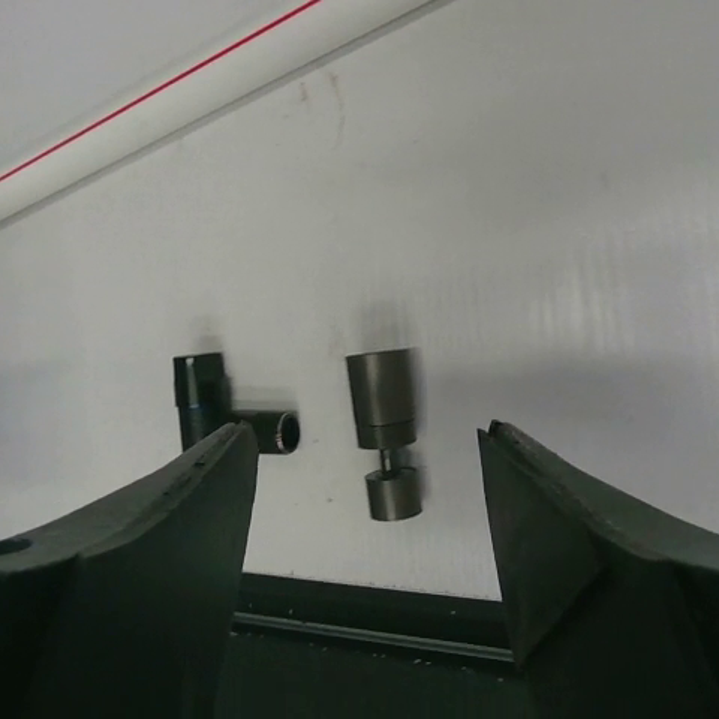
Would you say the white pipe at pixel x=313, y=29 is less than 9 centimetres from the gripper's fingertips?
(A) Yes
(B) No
B
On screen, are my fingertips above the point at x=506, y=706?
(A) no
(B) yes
B
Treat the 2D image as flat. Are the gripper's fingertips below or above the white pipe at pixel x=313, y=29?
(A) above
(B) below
B
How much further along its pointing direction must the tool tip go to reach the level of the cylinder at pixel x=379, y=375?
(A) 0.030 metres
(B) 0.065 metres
B
